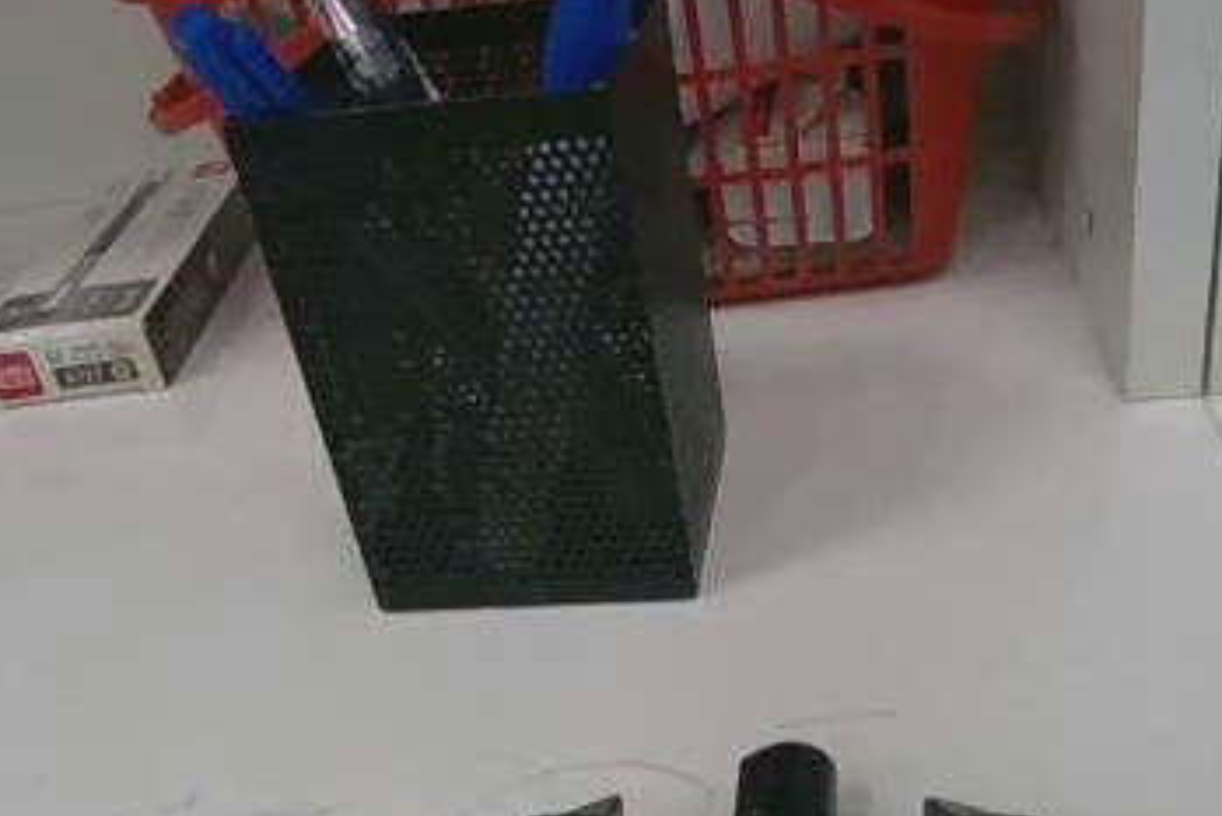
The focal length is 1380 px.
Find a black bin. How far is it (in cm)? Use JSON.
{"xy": [484, 257], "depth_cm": 23.8}
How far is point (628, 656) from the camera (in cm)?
26.8
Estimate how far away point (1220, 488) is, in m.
0.290
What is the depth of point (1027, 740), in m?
0.237
